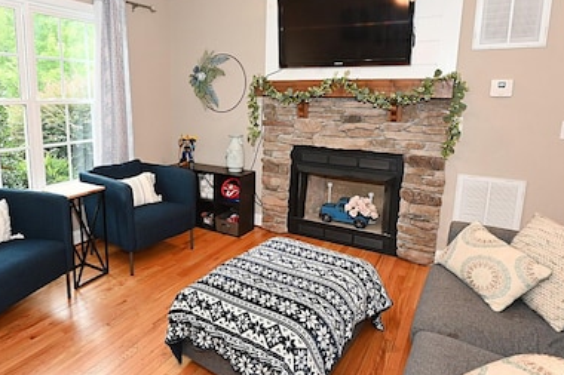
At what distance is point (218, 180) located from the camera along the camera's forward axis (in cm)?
375

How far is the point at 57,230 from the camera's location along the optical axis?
230 cm

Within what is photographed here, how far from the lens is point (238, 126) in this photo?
3883 mm

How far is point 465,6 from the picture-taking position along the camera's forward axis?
9.49ft

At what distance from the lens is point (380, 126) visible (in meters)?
3.27

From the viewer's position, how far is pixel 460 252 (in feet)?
6.98

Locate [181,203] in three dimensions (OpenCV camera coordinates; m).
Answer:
(-0.90, 0.13, 3.26)

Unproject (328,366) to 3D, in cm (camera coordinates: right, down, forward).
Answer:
(18, 77, 177)

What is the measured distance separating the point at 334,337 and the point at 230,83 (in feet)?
9.04

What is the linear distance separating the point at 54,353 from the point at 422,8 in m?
3.40

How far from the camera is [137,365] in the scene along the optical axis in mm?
1959

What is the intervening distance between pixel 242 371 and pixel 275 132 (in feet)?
7.74

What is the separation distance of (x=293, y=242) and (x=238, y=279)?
58 centimetres

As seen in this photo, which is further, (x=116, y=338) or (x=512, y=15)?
(x=512, y=15)

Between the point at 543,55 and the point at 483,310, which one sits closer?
the point at 483,310

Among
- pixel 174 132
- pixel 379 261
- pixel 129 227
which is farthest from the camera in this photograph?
pixel 174 132

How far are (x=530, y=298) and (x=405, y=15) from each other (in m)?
2.12

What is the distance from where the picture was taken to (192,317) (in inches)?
72.6

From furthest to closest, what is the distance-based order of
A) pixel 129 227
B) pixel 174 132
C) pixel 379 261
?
pixel 174 132
pixel 379 261
pixel 129 227

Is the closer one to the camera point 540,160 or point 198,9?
point 540,160

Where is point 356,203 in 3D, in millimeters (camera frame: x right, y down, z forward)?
(651, 128, 3630)

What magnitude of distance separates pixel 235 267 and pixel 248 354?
505 mm

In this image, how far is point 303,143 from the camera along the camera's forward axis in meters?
3.57
